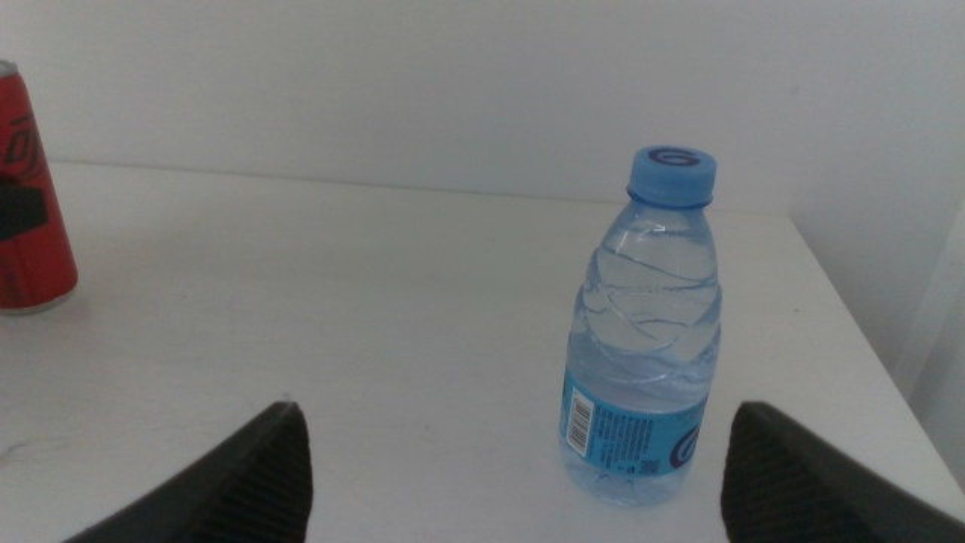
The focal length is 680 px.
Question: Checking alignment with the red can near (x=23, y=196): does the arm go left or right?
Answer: left

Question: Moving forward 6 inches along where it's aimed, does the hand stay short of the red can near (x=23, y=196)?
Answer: Yes.

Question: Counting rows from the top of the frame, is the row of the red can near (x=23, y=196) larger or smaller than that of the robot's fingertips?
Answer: Smaller.

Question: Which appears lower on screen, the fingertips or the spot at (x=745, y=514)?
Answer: The spot at (x=745, y=514).

